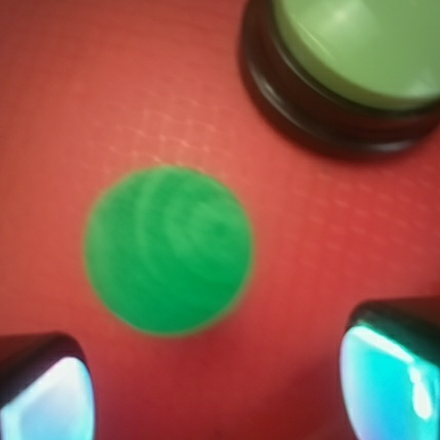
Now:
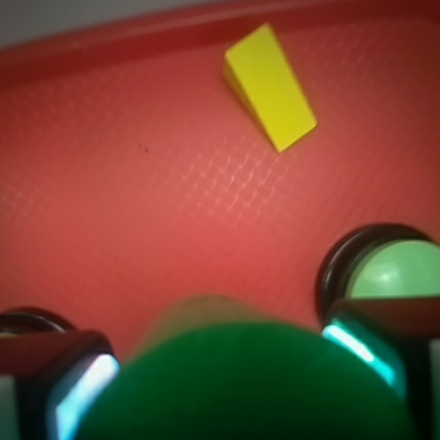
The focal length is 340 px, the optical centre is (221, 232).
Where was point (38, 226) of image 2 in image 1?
out of view
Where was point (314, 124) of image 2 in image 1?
out of view
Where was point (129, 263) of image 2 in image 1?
out of view
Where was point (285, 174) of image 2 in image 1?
out of view
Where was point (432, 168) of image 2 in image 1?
out of view
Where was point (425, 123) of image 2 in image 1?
out of view
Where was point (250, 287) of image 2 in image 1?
[150, 119]
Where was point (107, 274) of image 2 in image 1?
out of view
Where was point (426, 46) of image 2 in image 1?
out of view
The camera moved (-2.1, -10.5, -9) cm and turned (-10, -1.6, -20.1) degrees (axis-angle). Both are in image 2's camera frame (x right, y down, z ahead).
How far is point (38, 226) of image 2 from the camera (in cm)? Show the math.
In image 1: out of view, so can't triangulate
Estimated depth ≈ 20.2 cm
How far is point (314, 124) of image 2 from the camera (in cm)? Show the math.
In image 1: out of view, so can't triangulate
Estimated depth ≈ 20.0 cm
